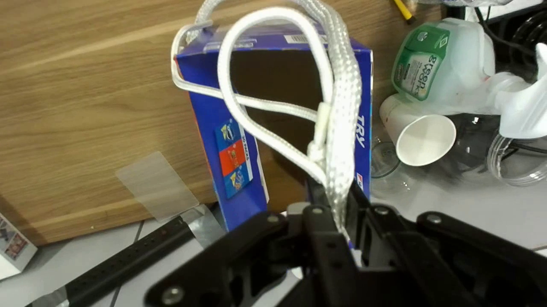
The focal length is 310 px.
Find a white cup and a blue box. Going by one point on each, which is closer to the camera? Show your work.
White cup: at (420, 130), depth ≈ 46.0 cm
Blue box: at (224, 134), depth ≈ 33.1 cm
Comparison: 33.1 < 46.0
Closer to the camera: blue box
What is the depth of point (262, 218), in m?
0.120
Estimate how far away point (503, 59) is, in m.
0.478
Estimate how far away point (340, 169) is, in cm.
15.6
